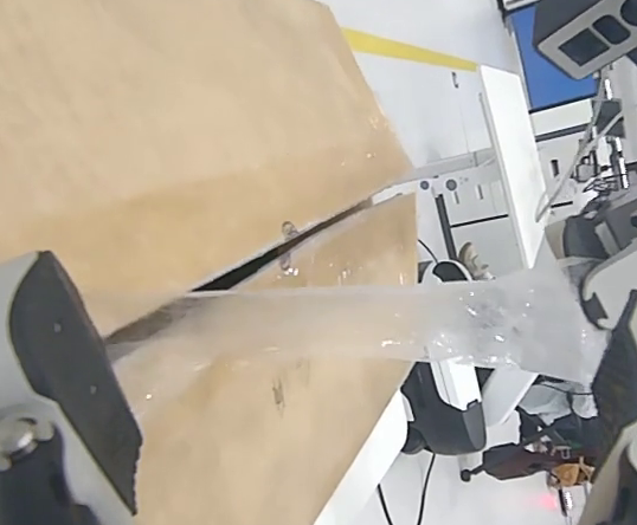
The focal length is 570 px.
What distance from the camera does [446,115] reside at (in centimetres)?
365.0

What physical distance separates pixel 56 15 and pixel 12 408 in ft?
0.417

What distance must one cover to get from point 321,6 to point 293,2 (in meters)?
0.037

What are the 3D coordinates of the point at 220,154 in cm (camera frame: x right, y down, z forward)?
(-3.6, -4.1, 21.7)

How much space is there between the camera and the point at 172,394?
0.577 ft

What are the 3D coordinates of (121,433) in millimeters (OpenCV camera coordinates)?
(-37, 32, 107)

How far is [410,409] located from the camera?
1.996m

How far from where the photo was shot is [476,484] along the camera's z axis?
286.8 cm

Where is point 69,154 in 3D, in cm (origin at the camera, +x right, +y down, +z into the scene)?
(-6.8, -3.0, 15.8)

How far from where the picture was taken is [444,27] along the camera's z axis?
387.5 centimetres

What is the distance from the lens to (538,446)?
263.0cm

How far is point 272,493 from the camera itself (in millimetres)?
217

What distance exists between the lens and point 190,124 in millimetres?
205

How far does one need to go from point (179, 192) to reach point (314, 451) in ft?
0.421

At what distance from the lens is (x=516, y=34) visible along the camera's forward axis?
5950 mm
